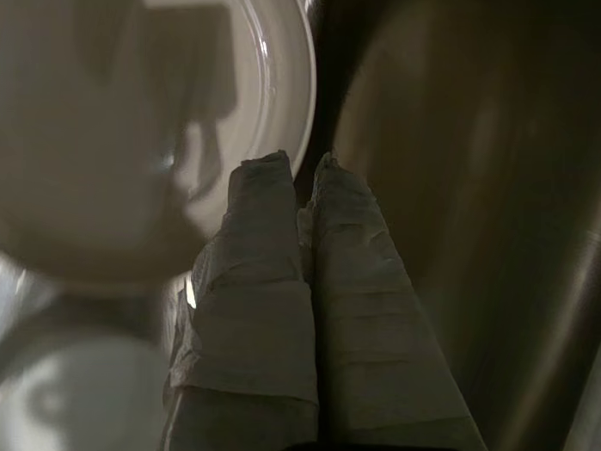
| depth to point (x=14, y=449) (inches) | 12 |
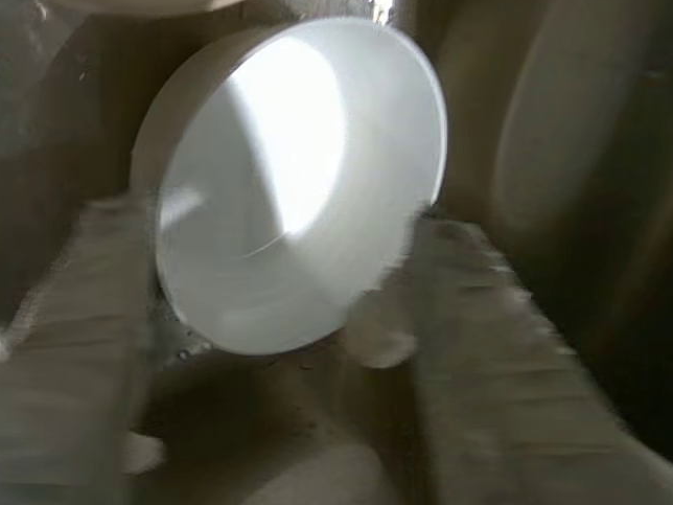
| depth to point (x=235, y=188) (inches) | 10 |
